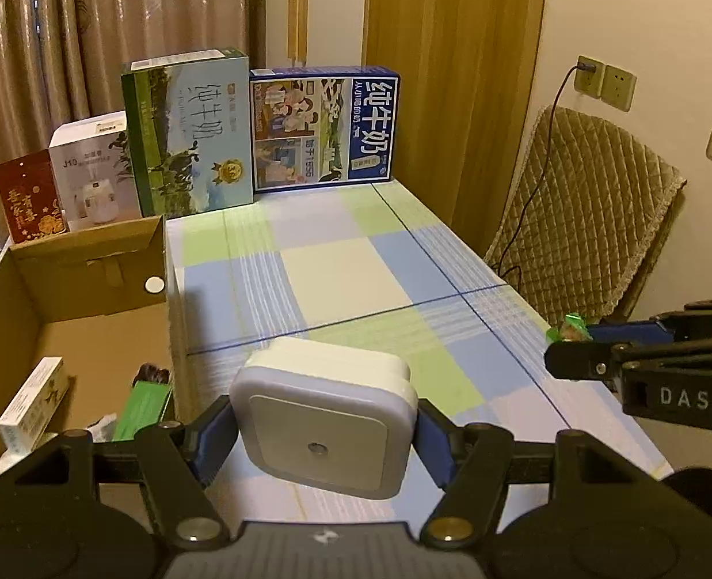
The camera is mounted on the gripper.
Which one's nearer, the box near <66, 339> or the point at <487, 105>? Tell me briefly.

It's the box near <66, 339>.

how far away is the box near <66, 339> from the point at <79, 26>
Tell me briefly.

51.2 in or so.

Which is farther away in this picture, the night light near <325, 414> or the point at <214, 140>? Tell me briefly.

The point at <214, 140>, I'd say.

Estimate the distance from the camera to the point at <495, 357>. Tell me briefly.

Roughly 20.2 in from the viewpoint.

farther from camera: the point at <79, 26> than the point at <163, 90>? Answer yes or no.

Yes

At what distance from the camera does the point at <69, 140> appear? Tell me briefly.

The depth is 21.2 in.

Estimate depth: the point at <103, 180>. Tell me briefly.

The camera is 23.8 in from the point at <103, 180>.

